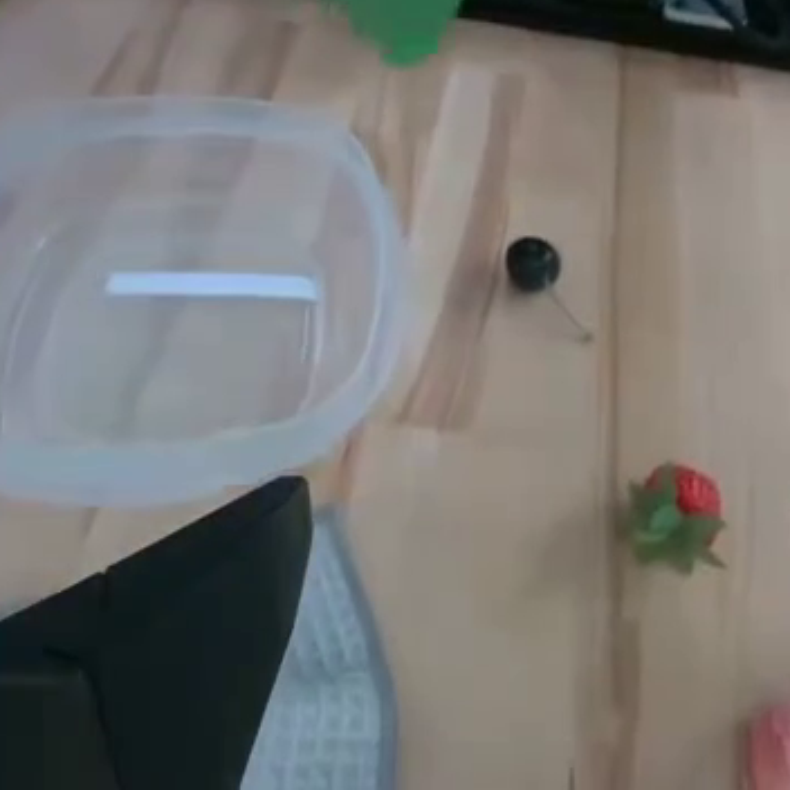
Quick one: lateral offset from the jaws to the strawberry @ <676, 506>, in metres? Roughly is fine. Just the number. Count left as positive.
-0.05
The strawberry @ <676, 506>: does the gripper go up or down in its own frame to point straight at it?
down
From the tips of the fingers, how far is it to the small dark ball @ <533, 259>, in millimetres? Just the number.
225
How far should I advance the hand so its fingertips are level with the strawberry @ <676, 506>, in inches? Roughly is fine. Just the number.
5
